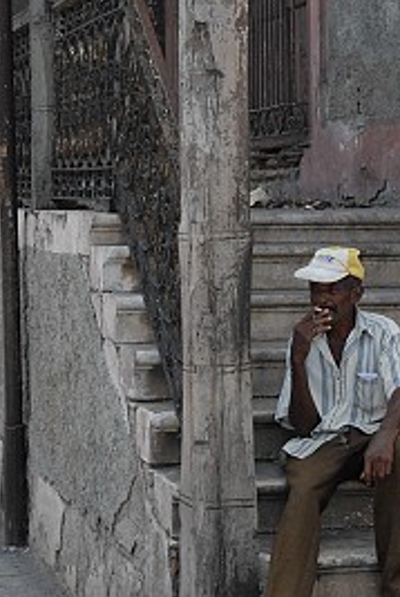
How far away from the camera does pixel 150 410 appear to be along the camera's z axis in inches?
240

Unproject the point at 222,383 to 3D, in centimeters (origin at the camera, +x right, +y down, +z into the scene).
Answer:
(7, 26, 545)

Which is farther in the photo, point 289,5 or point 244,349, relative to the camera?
point 289,5

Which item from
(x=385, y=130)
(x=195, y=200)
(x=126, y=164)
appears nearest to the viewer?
(x=195, y=200)

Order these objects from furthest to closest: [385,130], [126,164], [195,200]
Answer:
[385,130]
[126,164]
[195,200]

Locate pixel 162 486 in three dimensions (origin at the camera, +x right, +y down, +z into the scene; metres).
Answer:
(-0.12, 0.62, 5.85)

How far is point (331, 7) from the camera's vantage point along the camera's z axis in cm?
983

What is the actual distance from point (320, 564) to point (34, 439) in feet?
10.1

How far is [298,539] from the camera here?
17.8 ft

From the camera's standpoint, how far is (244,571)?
5.50 metres

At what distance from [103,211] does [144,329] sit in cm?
86

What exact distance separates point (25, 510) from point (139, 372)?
8.35ft

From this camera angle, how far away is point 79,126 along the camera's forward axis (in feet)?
25.4

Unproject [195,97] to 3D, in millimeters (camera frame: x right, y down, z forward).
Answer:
(-14, -628, 5472)

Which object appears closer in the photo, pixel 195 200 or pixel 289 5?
pixel 195 200

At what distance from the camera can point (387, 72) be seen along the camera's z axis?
30.2ft

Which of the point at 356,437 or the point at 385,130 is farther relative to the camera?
the point at 385,130

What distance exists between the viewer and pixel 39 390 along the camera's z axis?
27.4 ft

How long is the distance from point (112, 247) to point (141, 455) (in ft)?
2.96

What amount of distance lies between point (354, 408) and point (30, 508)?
3.07 m

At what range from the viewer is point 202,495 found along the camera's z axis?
214 inches

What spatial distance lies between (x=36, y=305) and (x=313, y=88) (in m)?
2.59

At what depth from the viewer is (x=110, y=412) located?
6684 millimetres
